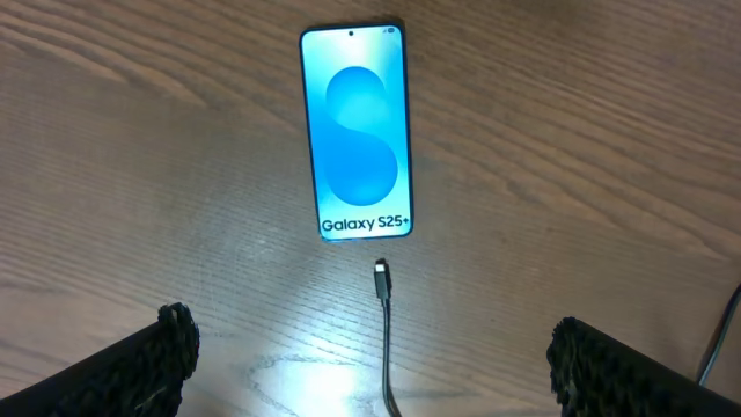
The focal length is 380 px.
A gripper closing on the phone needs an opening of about three inches.
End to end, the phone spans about six inches.
